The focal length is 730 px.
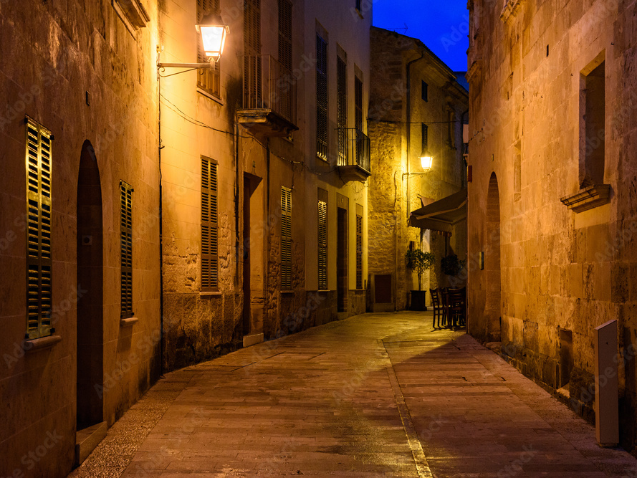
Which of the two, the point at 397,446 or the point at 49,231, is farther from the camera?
the point at 397,446

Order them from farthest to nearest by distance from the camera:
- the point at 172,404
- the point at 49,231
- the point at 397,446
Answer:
the point at 172,404
the point at 397,446
the point at 49,231

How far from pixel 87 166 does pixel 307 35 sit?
40.8ft

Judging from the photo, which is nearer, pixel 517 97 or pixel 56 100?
pixel 56 100

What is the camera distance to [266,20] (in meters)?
15.2

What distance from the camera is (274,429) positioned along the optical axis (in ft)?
22.9

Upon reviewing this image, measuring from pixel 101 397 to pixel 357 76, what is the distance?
736 inches

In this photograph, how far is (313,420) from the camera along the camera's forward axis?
7.40m

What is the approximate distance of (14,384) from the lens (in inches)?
172

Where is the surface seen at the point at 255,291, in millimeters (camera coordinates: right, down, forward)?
(-1283, 1064, 14889)

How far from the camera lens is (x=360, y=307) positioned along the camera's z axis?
79.1 feet

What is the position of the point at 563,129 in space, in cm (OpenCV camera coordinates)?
(281, -126, 839)

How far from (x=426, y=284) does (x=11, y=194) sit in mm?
24306

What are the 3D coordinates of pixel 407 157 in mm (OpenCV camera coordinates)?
(3198, -2941, 26364)

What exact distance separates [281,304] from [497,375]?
6.75 meters

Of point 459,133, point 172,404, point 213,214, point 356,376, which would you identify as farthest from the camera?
point 459,133

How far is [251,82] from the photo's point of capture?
1408 cm

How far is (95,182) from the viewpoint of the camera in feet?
22.1

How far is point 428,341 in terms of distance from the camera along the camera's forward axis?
14792mm

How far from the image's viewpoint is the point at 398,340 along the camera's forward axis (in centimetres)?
1518

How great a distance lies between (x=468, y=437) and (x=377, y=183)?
19.7 m

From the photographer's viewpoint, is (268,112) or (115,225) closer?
(115,225)

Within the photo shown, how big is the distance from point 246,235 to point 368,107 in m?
12.3
